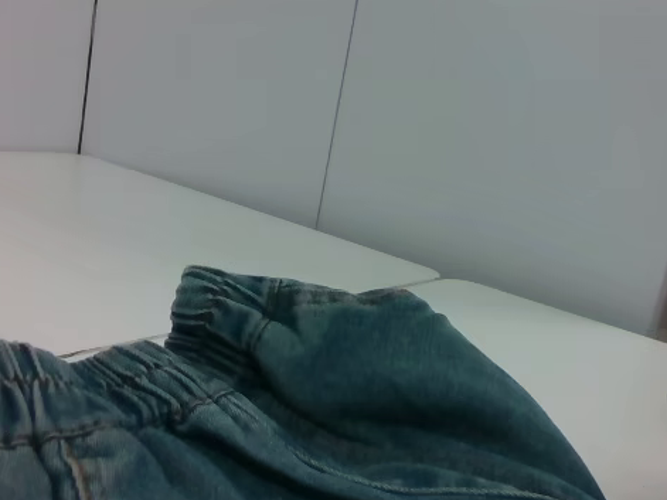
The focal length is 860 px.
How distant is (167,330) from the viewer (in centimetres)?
56.7

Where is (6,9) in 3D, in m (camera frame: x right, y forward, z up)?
(-0.396, 1.044, 0.292)

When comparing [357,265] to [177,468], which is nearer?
[177,468]

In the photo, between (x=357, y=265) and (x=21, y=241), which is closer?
(x=21, y=241)

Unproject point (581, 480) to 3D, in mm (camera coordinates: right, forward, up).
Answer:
(101, 358, -95)

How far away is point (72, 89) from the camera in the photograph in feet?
3.783

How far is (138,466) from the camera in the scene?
28.0 centimetres

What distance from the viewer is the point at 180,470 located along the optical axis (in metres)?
0.290

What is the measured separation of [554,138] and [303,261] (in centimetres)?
27.9

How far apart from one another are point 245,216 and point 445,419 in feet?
2.139

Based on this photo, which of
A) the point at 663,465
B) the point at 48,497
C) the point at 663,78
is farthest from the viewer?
the point at 663,78

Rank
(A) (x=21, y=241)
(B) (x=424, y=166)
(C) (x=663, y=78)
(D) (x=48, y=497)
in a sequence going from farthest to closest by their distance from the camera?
(B) (x=424, y=166) → (C) (x=663, y=78) → (A) (x=21, y=241) → (D) (x=48, y=497)

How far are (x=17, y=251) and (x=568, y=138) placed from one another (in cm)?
52.4

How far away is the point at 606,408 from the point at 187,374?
35.2 centimetres

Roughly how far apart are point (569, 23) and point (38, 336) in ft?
1.942

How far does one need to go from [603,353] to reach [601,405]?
13.4 centimetres

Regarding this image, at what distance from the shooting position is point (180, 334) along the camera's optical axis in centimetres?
37.4

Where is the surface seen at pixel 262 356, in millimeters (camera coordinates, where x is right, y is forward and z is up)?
(-30, 364, -45)

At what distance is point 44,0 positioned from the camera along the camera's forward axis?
1.083 m

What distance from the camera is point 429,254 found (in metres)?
0.937

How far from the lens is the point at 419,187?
0.939 metres

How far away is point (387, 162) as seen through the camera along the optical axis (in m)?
0.958

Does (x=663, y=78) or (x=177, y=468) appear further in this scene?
(x=663, y=78)
